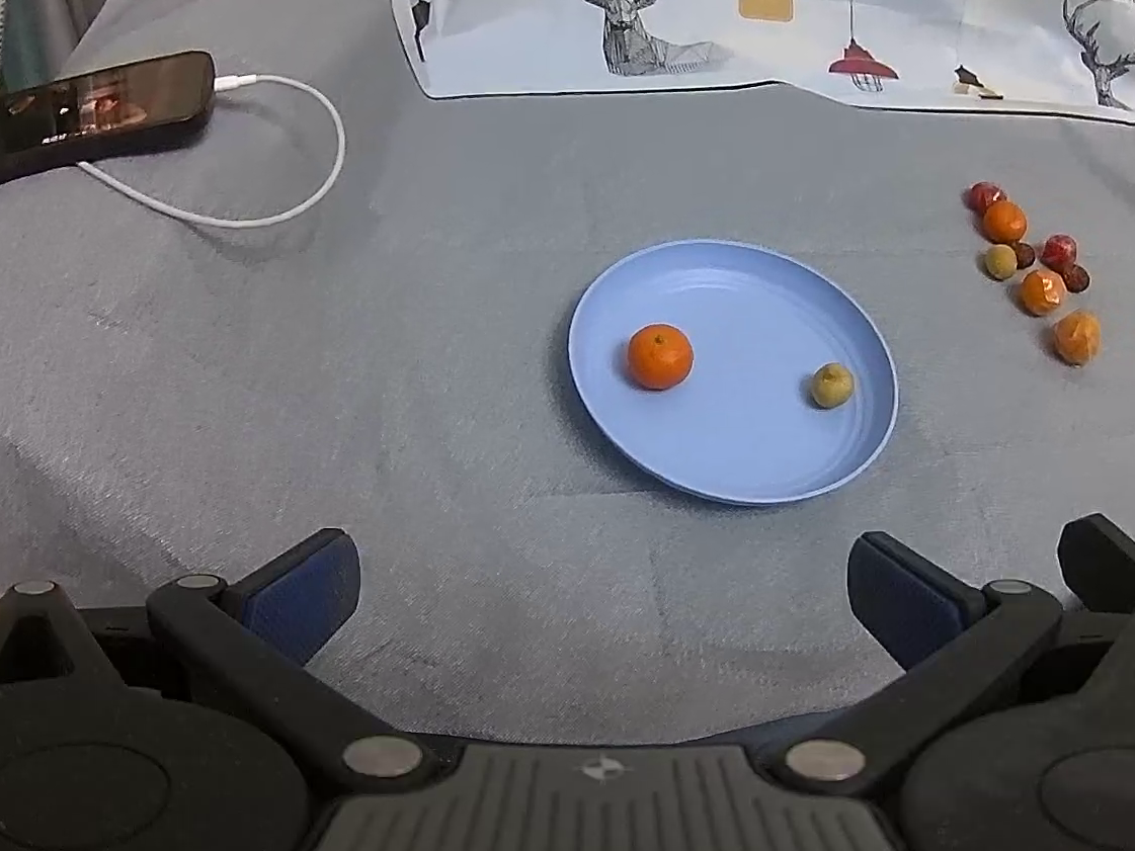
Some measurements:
<question>How wide do my fingers need to spread to hold the mandarin? Answer in a sentence.</question>
<answer>The mandarin measures 3.8 cm across.</answer>
<question>I'd like to know the width of the blue plate. Answer in a sentence.</question>
<answer>The blue plate is roughly 19.9 cm across.</answer>
<question>Compute the norm of the vector from the small yellow-green fruit seen at x=833, y=386 to the mandarin seen at x=660, y=356. Answer in a sentence.</question>
<answer>The distance of the small yellow-green fruit from the mandarin is about 10.5 cm.</answer>
<question>How far does the phone seen at x=74, y=117 sit from the blue plate seen at x=865, y=328? Answer in a sentence.</question>
<answer>The Euclidean distance from the blue plate to the phone measures 46.9 cm.</answer>
